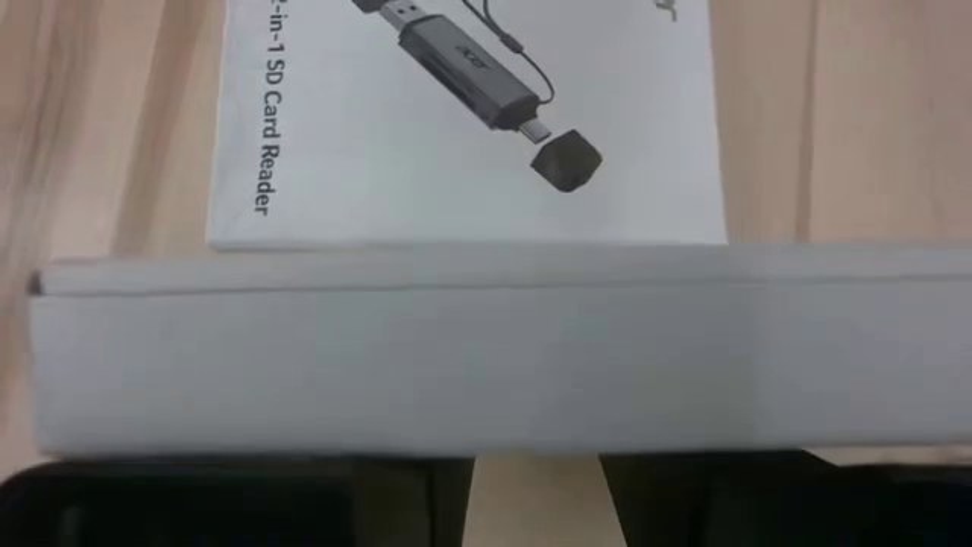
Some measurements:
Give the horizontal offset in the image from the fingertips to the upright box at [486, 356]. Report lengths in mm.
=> Left 10 mm
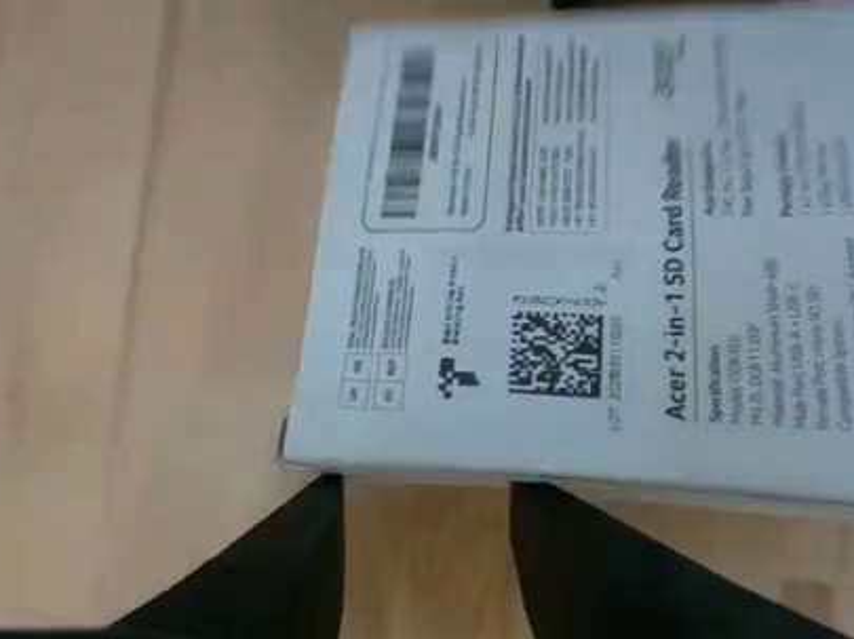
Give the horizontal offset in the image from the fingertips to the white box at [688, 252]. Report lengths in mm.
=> Right 36 mm
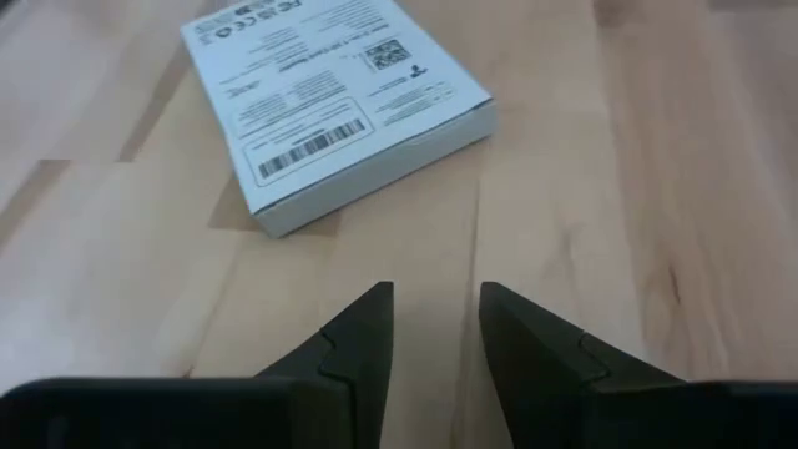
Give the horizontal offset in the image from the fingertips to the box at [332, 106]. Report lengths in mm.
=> Left 33 mm
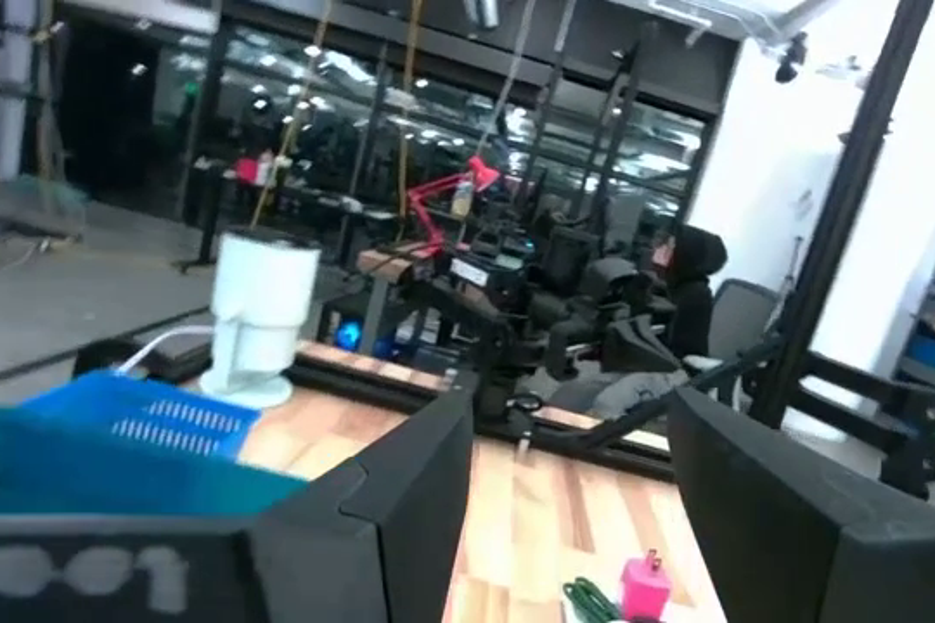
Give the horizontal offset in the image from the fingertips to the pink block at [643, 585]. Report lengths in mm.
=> Right 80 mm
